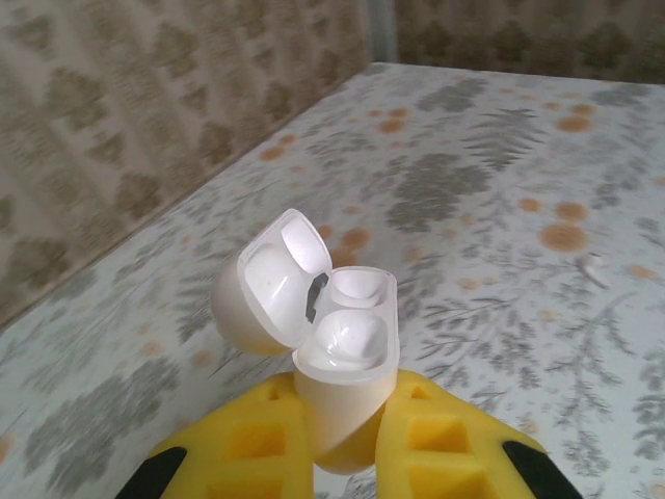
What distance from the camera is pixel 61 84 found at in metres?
0.444

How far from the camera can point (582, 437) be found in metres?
0.260

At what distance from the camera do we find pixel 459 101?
615mm

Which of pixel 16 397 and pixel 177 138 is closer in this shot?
pixel 16 397

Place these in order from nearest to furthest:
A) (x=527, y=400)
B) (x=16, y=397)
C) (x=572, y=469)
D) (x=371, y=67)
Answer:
1. (x=572, y=469)
2. (x=527, y=400)
3. (x=16, y=397)
4. (x=371, y=67)

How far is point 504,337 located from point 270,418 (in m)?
0.292

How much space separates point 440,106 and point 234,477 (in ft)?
2.079

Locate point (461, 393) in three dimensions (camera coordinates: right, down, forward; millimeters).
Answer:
(92, 105, 295)

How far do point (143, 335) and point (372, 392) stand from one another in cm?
38.1

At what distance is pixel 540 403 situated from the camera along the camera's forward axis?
279mm

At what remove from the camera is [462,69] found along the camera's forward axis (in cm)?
76.5

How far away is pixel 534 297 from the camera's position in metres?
0.342

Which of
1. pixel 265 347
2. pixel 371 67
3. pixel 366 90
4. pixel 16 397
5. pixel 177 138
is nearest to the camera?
pixel 265 347

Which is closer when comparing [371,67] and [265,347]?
[265,347]

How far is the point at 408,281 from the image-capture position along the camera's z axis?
1.250ft

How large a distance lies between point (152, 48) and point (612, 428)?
60.4 cm

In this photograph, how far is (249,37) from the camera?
0.608 meters

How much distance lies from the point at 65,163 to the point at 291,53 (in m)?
0.393

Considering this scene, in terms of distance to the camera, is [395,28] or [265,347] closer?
[265,347]

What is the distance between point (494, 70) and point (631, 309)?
560mm

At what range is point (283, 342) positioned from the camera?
0.077 m

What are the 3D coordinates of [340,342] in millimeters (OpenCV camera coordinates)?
(1, 20, 86)

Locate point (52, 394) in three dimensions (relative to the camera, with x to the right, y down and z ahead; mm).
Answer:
(-258, 131, 364)
